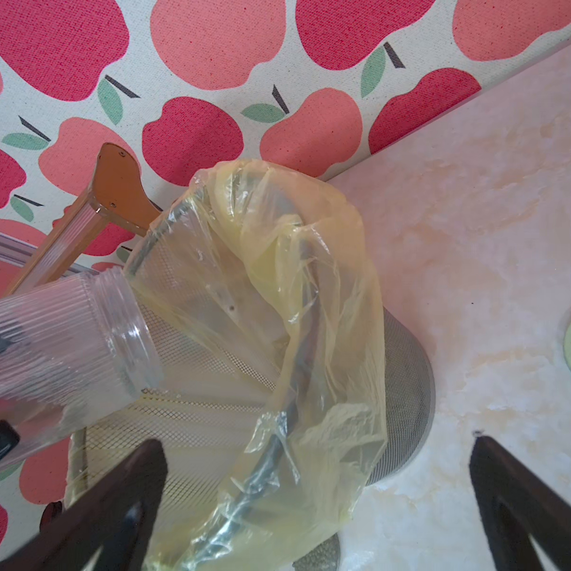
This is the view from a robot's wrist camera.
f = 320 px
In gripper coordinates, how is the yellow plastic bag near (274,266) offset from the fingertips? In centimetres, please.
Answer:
left 2.4 / up 1.0 / forward 10.6
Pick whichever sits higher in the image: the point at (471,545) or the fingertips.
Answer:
the fingertips
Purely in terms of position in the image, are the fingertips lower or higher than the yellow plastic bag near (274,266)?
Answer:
lower
